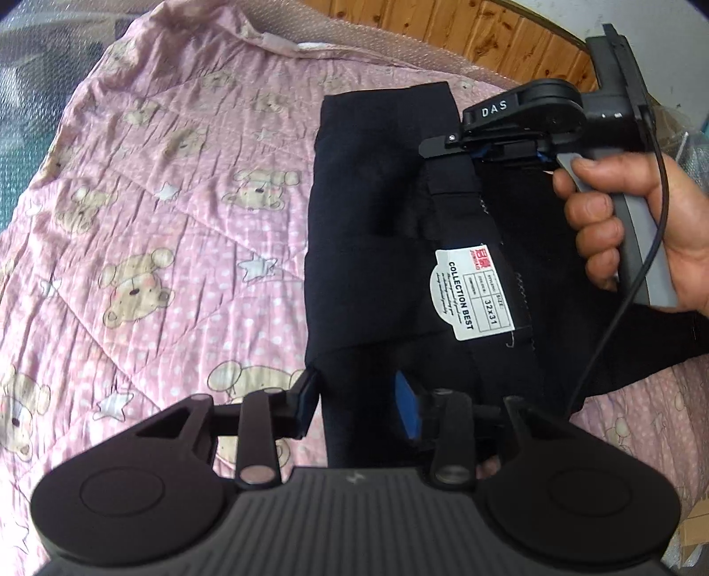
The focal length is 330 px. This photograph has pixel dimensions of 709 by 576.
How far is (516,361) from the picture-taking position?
15.9 centimetres

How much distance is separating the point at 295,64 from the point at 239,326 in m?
0.458

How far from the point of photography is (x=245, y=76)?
38.3 centimetres

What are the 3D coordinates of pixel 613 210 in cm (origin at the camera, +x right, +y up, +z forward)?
(14.6, 5.0, 14.0)

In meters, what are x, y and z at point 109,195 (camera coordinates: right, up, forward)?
(-0.225, 0.094, 0.225)

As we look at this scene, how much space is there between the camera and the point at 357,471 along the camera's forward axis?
6.0cm

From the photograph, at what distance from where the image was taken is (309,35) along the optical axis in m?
0.412

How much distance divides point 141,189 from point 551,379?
36.5 cm

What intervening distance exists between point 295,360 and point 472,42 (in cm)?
66.6

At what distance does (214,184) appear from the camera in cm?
25.3

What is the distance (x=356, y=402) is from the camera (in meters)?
0.145

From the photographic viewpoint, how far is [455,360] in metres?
0.160

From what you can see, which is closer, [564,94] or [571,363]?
[564,94]

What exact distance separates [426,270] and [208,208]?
17.5cm

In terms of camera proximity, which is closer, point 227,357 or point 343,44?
point 227,357

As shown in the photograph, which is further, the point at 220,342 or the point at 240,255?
the point at 240,255

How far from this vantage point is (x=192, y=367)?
6.54 inches
